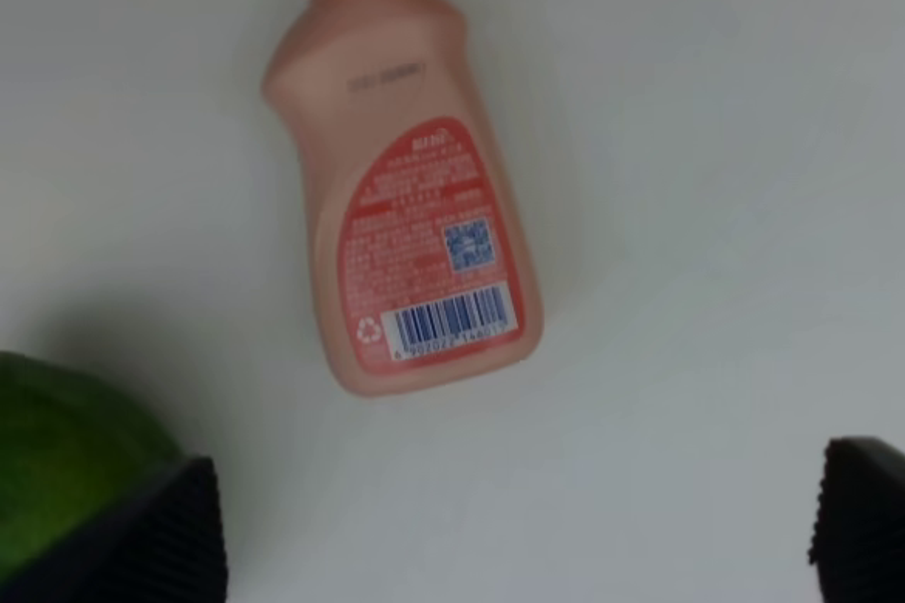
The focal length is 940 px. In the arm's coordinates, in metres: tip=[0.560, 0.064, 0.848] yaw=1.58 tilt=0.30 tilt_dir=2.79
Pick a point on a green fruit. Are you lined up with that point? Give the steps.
Green fruit: at (78, 444)
Going straight down, the gripper lands at: (472, 325)
Error right in the picture ≈ -0.082 m
Error up in the picture ≈ -0.019 m
Picture right, in the arm's axes = (cos(yaw), sin(yaw)) = (cos(1.58), sin(1.58)) = (-0.009, 1.000)
Picture up, in the arm's axes = (-sin(yaw), cos(yaw)) = (-1.000, -0.009)
Move = error right × picture right + error up × picture up = -0.082 × (-0.009, 1.000) + (-0.019) × (-1.000, -0.009) = (0.020, -0.082) m
Goal = tip + move = (0.560, 0.064) + (0.020, -0.082) = (0.580, -0.018) m
Distance to move = √(0.020² + (-0.082)²) = 0.084 m
Lined up (within 0.02 m)? 0.084 ≥ 0.02, so no
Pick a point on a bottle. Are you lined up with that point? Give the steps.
Bottle: at (424, 279)
Going straight down, the gripper lands at: (472, 325)
Error right in the picture ≈ -0.011 m
Error up in the picture ≈ 0.010 m
Picture right, in the arm's axes = (cos(yaw), sin(yaw)) = (cos(1.58), sin(1.58)) = (-0.009, 1.000)
Picture up, in the arm's axes = (-sin(yaw), cos(yaw)) = (-1.000, -0.009)
Move = error right × picture right + error up × picture up = -0.011 × (-0.009, 1.000) + 0.010 × (-1.000, -0.009) = (-0.010, -0.011) m
Goal = tip + move = (0.560, 0.064) + (-0.010, -0.011) = (0.550, 0.053) m
Distance to move = √((-0.010)² + (-0.011)²) = 0.015 m
Lined up (within 0.02 m)? 0.015 < 0.02, so yes
